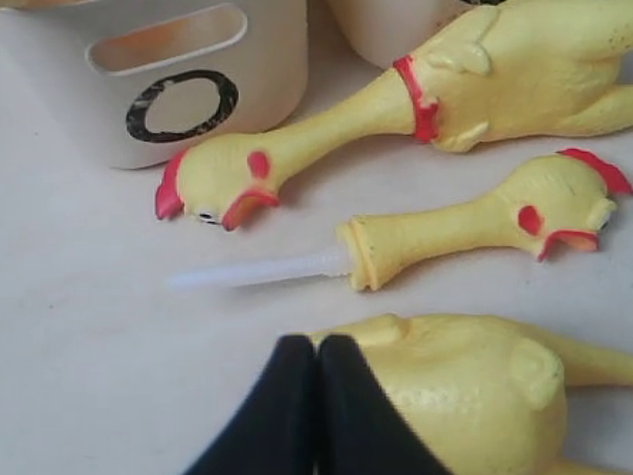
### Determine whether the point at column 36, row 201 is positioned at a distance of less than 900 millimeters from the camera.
yes

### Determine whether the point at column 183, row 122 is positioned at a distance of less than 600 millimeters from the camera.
yes

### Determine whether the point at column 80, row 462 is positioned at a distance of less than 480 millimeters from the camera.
yes

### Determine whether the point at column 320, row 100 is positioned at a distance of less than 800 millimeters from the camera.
yes

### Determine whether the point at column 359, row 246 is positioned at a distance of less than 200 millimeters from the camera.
no

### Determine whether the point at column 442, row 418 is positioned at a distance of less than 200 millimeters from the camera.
no

